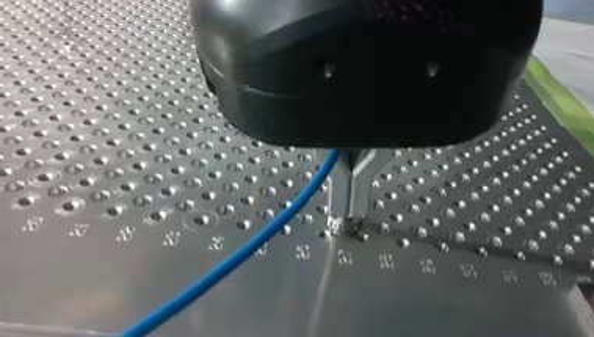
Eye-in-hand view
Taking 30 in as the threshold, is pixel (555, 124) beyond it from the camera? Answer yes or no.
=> no
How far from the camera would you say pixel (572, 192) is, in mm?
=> Looks like 299 mm.
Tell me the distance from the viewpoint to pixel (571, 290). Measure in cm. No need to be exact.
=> Estimated at 22 cm.
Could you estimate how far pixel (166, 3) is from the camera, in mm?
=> I'd estimate 518 mm.
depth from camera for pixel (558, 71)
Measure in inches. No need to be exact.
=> Its depth is about 21 in.
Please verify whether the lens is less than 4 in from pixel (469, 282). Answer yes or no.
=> no
